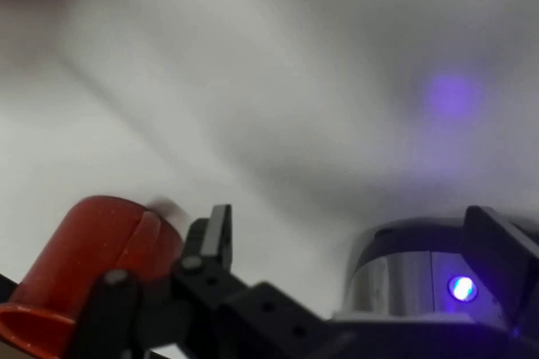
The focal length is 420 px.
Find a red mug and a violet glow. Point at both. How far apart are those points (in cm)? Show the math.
Red mug: at (93, 253), depth ~ 23.6 cm
Violet glow: at (452, 97), depth ~ 16.4 cm
Gap in the image plane ~ 18.5 cm
Depth gap = 23.6 - 16.4 = 7.2 cm
Straight-line distance = sqrt(gap in the image plane**2 + depth gap**2) = sqrt(18.5**2 + 7.2**2) = 19.9 cm
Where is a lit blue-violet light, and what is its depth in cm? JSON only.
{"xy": [462, 289], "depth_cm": 17.7}
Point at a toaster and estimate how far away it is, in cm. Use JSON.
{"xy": [395, 282], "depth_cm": 18.9}
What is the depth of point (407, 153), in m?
0.19
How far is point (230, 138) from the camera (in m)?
0.21
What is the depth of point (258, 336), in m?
0.09
